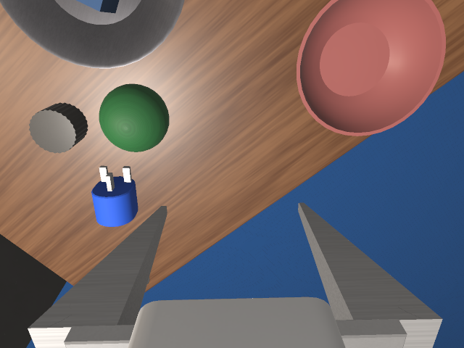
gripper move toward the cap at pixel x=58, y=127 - Left 15 cm, up 1 cm, forward 12 cm
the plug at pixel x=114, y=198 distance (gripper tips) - 16 cm
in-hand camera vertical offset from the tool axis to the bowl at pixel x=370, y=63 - Up 6 cm
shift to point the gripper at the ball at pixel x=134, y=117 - Left 7 cm, up 2 cm
